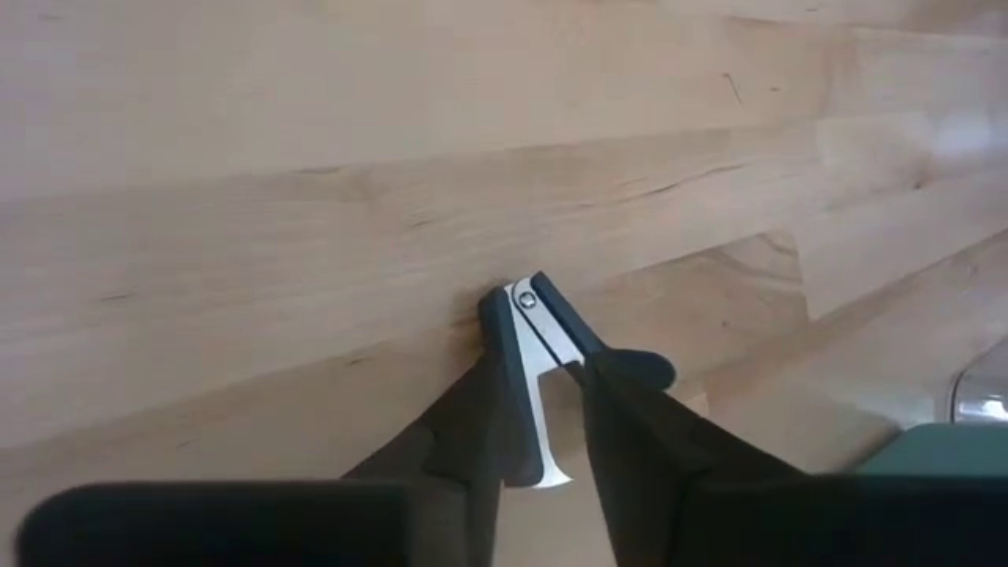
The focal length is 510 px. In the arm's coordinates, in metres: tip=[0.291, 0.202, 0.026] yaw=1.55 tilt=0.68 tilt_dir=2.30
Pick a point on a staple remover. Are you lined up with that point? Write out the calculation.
Staple remover: pixel (536, 355)
Going straight down, the gripper lands at: (457, 361)
Gap right in the picture: about 0.015 m
Gap up in the picture: about 0.002 m
Picture right, in the arm's axes = (cos(yaw), sin(yaw)) = (cos(1.55), sin(1.55)) = (0.021, 1.000)
Picture up, in the arm's axes = (-sin(yaw), cos(yaw)) = (-1.000, 0.021)
Move = gap right * picture right + gap up * picture up = 0.015 * (0.021, 1.000) + 0.002 * (-1.000, 0.021) = (-0.002, 0.015) m
Goal = tip + move = (0.291, 0.202) + (-0.002, 0.015) = (0.289, 0.217) m
Length of the move = sqrt((-0.002)^2 + 0.015^2) = 0.015 m
Lined up (within 0.02 m)? 0.015 < 0.02, so yes
